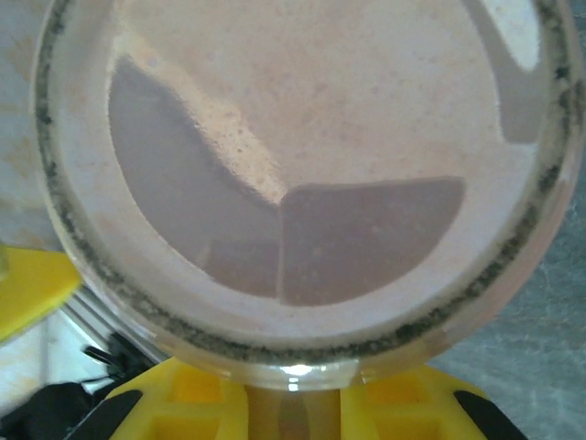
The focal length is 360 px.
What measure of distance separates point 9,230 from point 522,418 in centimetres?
68.5

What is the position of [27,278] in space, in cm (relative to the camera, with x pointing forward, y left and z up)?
(18.1, 13.7, -3.1)

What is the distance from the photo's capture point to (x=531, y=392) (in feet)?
0.723

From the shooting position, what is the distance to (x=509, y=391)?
22.7cm

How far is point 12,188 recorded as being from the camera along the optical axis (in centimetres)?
53.8

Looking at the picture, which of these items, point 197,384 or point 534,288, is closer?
point 197,384

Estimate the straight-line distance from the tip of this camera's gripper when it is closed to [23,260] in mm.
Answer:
168

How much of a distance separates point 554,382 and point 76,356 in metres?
0.653

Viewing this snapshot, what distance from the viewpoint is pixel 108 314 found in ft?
1.673

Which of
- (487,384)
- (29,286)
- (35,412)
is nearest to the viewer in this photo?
(29,286)

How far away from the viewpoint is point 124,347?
0.480 m

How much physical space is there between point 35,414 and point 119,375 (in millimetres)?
133

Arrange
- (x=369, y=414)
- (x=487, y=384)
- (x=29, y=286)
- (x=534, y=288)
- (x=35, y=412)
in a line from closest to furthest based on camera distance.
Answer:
1. (x=369, y=414)
2. (x=29, y=286)
3. (x=534, y=288)
4. (x=487, y=384)
5. (x=35, y=412)

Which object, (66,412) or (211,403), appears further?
(66,412)

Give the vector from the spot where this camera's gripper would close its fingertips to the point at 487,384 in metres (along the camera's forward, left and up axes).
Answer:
(0.141, -0.126, -0.075)

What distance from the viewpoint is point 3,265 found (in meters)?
0.173

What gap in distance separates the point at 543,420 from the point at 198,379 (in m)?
0.247

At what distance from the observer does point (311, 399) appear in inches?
2.39

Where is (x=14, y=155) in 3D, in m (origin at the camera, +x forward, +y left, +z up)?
(0.526, 0.419, 0.091)

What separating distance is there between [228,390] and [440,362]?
22.8cm

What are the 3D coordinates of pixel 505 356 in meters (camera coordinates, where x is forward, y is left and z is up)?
(0.226, -0.134, -0.089)

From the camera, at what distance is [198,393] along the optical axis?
0.209ft

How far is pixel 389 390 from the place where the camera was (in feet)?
0.211

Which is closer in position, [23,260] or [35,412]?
[23,260]

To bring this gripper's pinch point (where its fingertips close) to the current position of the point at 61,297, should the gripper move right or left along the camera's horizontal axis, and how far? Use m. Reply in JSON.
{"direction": "left", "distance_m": 0.123}

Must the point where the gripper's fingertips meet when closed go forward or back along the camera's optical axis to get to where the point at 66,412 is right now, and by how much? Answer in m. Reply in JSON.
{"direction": "forward", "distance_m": 0.262}
